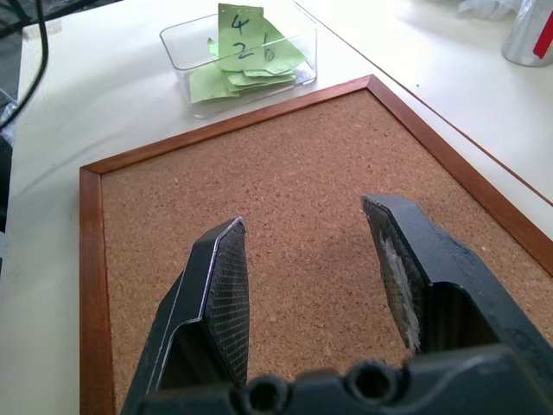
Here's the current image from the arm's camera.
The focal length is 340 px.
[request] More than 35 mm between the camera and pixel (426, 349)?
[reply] Yes
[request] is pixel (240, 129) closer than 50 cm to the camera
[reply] Yes
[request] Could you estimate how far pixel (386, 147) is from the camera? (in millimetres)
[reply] 299 mm
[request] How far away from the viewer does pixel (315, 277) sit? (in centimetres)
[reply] 22.3 cm
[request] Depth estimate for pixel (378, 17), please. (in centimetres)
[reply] 44.3 cm
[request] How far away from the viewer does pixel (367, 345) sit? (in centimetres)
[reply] 19.5 cm
